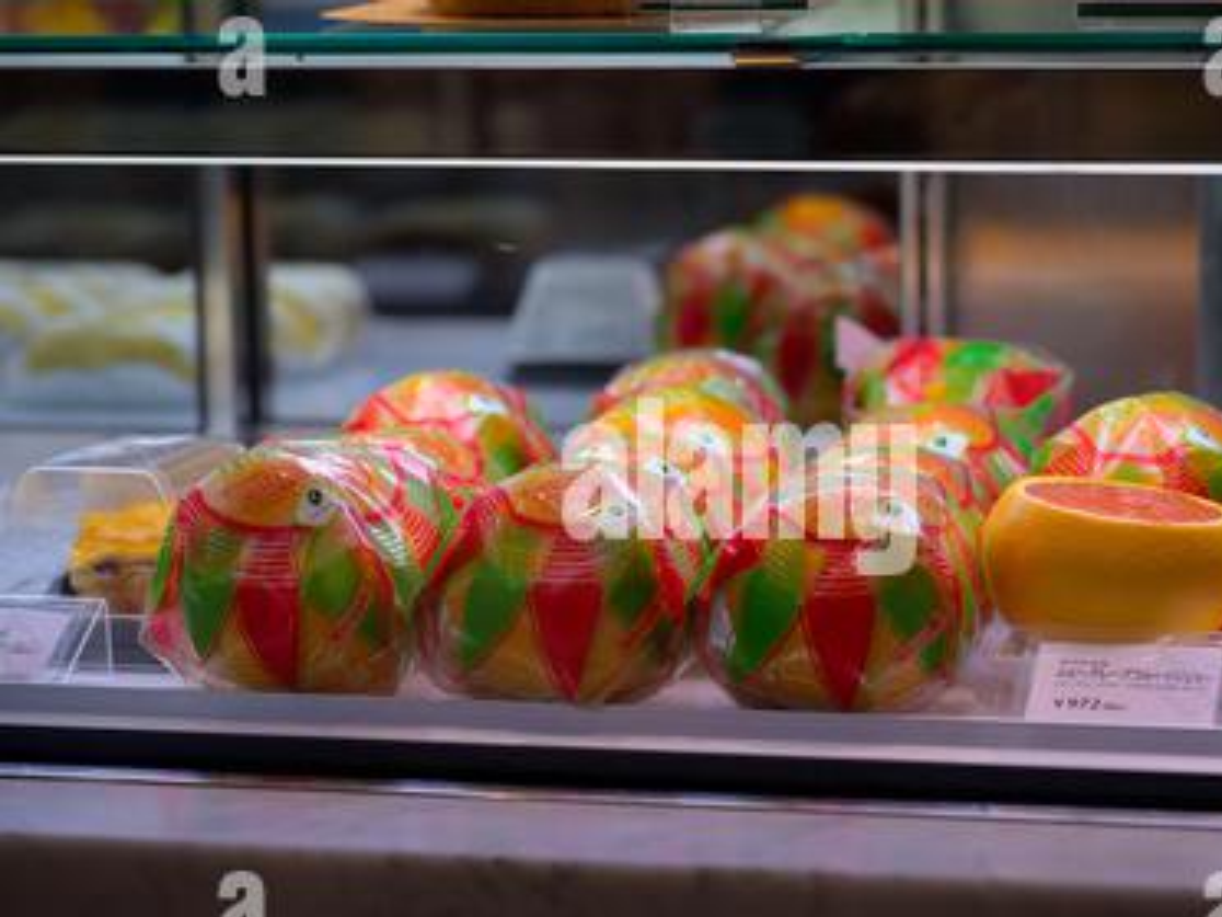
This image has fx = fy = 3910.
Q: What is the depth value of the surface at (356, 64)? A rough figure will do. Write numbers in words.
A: One hundred forty-three centimetres.
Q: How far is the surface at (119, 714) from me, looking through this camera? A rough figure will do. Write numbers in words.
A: One hundred forty-nine centimetres.
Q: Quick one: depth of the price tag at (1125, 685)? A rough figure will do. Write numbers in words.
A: One hundred forty-four centimetres.
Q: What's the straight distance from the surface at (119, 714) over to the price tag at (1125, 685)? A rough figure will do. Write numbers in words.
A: Thirty-eight centimetres.
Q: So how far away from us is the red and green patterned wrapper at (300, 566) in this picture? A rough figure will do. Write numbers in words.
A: One hundred forty-seven centimetres.
